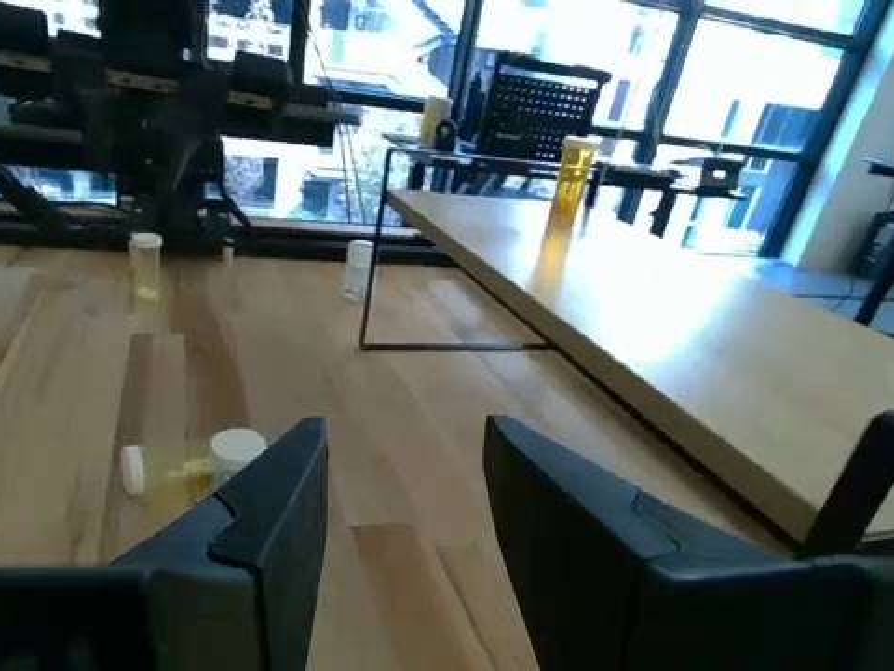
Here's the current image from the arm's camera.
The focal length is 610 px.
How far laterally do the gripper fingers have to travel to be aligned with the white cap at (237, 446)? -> Left: 2.8 inches
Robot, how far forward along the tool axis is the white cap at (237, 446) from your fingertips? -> 6.3 inches
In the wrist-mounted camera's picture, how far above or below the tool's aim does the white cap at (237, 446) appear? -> Down: 3.8 inches
